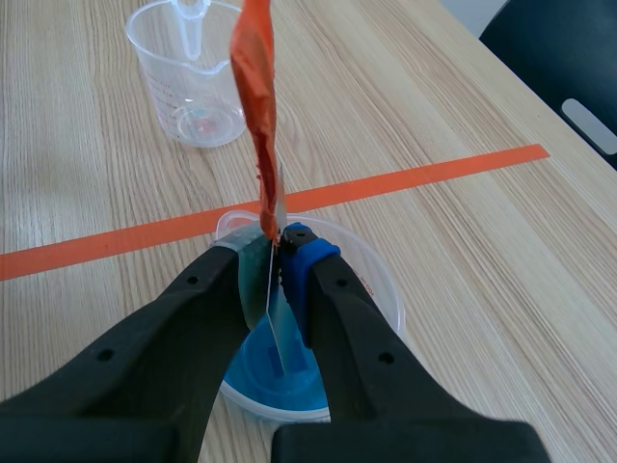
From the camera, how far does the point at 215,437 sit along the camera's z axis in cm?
20.7

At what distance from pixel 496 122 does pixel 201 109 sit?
30.9cm

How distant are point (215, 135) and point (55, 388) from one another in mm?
269

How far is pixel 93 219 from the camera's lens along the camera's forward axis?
268mm

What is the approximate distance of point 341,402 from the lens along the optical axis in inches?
2.99

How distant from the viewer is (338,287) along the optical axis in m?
0.089

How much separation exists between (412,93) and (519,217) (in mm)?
174

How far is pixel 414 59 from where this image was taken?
44.6 cm

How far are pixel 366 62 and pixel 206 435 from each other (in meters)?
0.395

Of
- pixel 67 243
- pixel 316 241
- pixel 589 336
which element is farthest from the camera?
pixel 589 336

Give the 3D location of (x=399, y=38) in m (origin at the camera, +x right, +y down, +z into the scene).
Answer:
(0.106, -0.239, 0.468)

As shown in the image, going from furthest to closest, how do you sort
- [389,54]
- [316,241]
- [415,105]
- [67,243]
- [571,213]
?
1. [389,54]
2. [415,105]
3. [571,213]
4. [67,243]
5. [316,241]

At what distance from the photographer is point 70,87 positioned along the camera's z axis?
0.336m

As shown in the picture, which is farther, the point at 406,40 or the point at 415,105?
the point at 406,40

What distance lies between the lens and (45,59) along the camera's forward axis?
352 mm

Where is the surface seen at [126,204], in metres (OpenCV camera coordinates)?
(-0.140, -0.018, 0.279)

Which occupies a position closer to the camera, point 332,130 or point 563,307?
point 563,307

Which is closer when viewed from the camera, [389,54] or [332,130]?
[332,130]

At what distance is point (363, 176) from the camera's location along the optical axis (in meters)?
0.330

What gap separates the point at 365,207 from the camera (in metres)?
0.311

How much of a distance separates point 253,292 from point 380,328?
50mm

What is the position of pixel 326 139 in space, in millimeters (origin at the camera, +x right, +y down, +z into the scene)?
(11, -83, 349)

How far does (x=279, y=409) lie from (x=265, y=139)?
17.2cm
